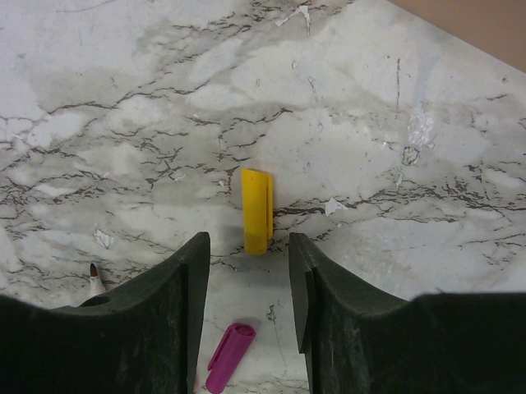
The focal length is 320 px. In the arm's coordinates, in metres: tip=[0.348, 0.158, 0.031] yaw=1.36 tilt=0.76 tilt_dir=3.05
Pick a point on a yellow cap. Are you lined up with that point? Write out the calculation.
Yellow cap: pixel (257, 209)
Going straight down, the gripper lands at: (251, 234)
Gap right in the picture ≈ 0.004 m
Gap up in the picture ≈ 0.012 m
Picture right, in the arm's axes = (cos(yaw), sin(yaw)) = (cos(1.36), sin(1.36)) = (0.209, 0.978)
Picture up, in the arm's axes = (-sin(yaw), cos(yaw)) = (-0.978, 0.209)
Move = gap right × picture right + gap up × picture up = 0.004 × (0.209, 0.978) + 0.012 × (-0.978, 0.209) = (-0.011, 0.006) m
Target = tip + move = (0.348, 0.158) + (-0.011, 0.006) = (0.337, 0.164) m
Distance to move = √((-0.011)² + 0.006²) = 0.013 m
Lined up (within 0.02 m)? 0.013 < 0.02, so yes
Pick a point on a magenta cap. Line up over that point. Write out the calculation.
Magenta cap: pixel (230, 355)
Going straight down, the gripper lands at: (251, 234)
Gap right in the picture ≈ -0.012 m
Gap up in the picture ≈ -0.066 m
Picture right, in the arm's axes = (cos(yaw), sin(yaw)) = (cos(1.36), sin(1.36)) = (0.209, 0.978)
Picture up, in the arm's axes = (-sin(yaw), cos(yaw)) = (-0.978, 0.209)
Move = gap right × picture right + gap up × picture up = -0.012 × (0.209, 0.978) + (-0.066) × (-0.978, 0.209) = (0.062, -0.026) m
Target = tip + move = (0.348, 0.158) + (0.062, -0.026) = (0.410, 0.132) m
Distance to move = √(0.062² + (-0.026)²) = 0.067 m
Already lined up (within 0.02 m)? 0.067 ≥ 0.02, so no
